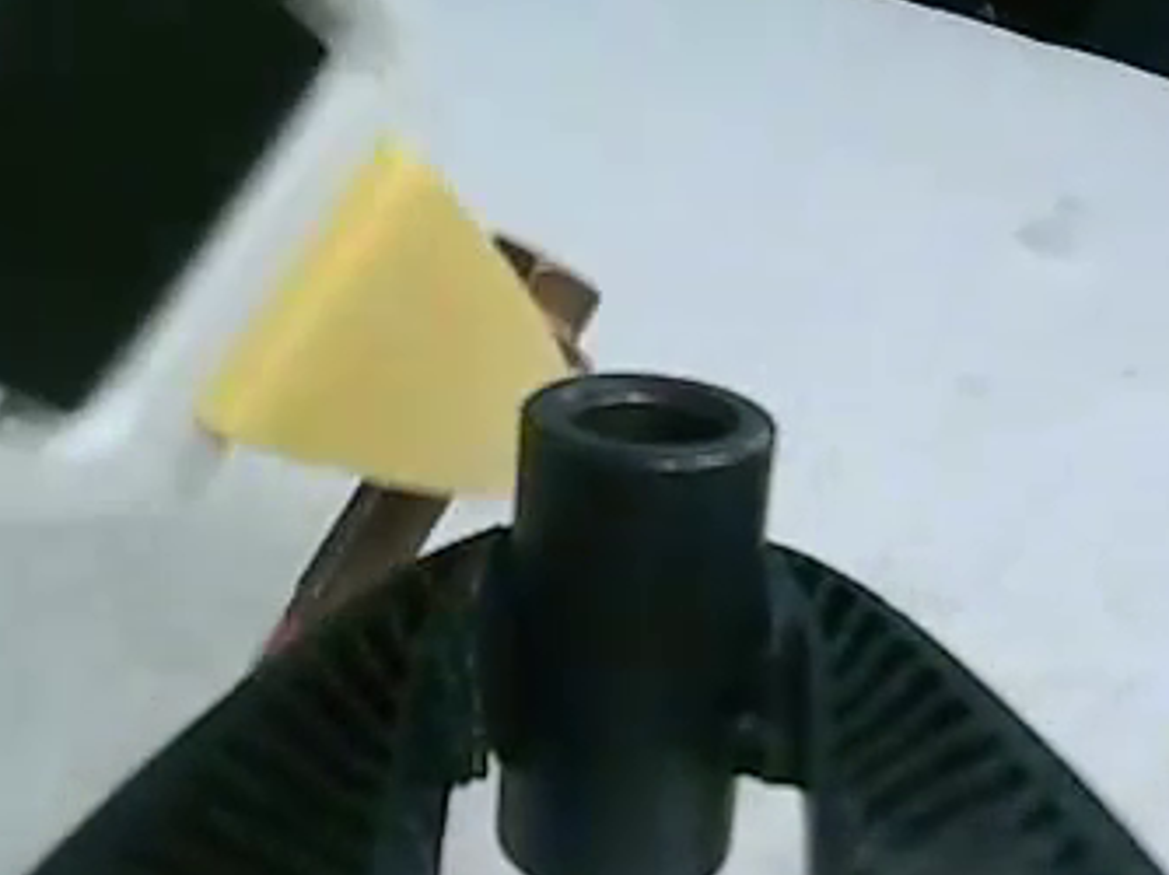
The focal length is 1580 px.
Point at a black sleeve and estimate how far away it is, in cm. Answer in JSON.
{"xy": [645, 509], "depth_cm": 11.4}
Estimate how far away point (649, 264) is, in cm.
35.8
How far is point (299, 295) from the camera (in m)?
0.120
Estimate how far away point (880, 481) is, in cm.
30.3
